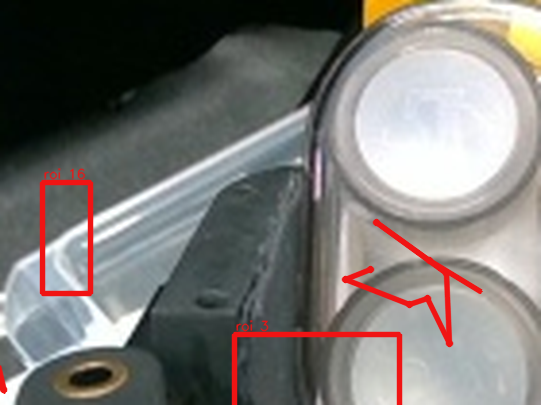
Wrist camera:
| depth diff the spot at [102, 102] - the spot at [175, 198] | 1.44 metres |
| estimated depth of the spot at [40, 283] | 0.15 metres |
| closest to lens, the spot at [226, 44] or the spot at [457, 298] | the spot at [457, 298] |
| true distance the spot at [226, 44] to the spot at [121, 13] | 0.47 metres |
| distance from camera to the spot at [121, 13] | 1.50 metres |
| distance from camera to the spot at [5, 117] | 1.51 metres |
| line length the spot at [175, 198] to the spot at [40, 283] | 0.03 metres |
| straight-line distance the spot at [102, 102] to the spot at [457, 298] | 1.57 metres |
